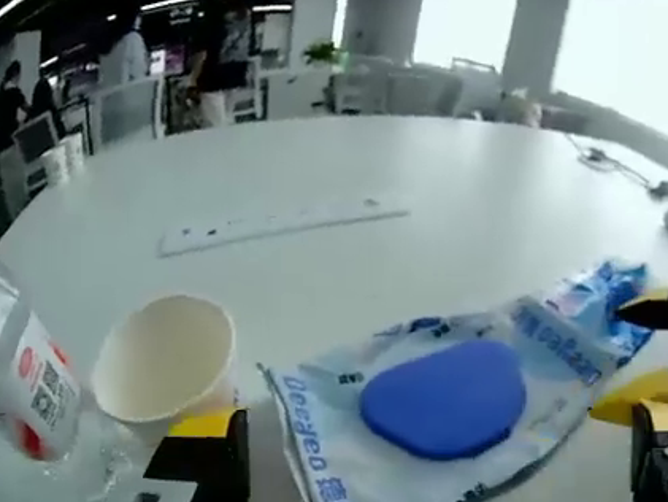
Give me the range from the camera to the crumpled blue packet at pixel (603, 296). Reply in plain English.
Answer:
Around 0.20 meters.
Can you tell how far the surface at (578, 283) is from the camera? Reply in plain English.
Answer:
The depth is 0.26 meters.
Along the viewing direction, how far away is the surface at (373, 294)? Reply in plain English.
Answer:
0.28 meters from the camera.
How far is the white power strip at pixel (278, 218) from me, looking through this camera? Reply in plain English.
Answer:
0.39 meters.
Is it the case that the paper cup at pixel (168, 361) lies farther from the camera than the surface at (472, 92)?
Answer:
no
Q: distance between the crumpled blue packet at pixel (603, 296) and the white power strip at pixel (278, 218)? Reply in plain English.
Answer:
It's about 0.34 meters.
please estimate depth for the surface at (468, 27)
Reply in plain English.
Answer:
About 2.83 meters.
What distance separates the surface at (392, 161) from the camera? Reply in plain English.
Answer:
0.57 meters from the camera.
